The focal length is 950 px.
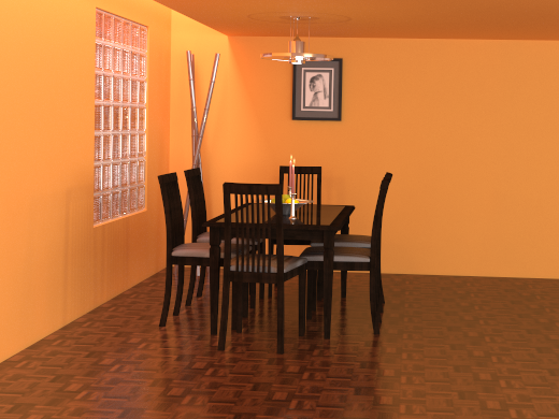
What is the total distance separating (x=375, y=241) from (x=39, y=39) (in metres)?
1.94

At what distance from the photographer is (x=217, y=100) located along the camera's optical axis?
23.1ft

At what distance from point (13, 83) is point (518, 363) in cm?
263

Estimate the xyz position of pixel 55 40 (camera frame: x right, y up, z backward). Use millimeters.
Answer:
(-1119, 849, -4815)

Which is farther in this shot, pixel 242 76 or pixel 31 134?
pixel 242 76

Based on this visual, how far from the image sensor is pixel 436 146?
6.84 meters

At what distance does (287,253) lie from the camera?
7.06 m

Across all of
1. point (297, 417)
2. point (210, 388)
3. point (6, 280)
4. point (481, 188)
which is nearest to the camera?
point (297, 417)

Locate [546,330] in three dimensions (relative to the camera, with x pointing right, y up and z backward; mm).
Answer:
(1435, -650, -5081)

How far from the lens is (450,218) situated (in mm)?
6868

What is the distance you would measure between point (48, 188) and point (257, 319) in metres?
1.34

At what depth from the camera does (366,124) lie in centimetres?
689

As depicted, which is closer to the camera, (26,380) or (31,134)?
(26,380)

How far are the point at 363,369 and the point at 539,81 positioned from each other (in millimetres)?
3278

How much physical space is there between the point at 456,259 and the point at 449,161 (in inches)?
28.1

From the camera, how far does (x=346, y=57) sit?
6.87 metres

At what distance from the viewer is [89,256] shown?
546 centimetres

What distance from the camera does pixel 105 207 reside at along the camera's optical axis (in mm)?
5764

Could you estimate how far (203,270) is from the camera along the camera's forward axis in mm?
5936

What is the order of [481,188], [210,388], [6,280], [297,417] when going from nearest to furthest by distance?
[297,417], [210,388], [6,280], [481,188]

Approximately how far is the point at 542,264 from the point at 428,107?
1.40m

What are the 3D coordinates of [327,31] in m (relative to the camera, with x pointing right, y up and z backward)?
(0.33, 1.21, -6.45)

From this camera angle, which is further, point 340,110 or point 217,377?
point 340,110
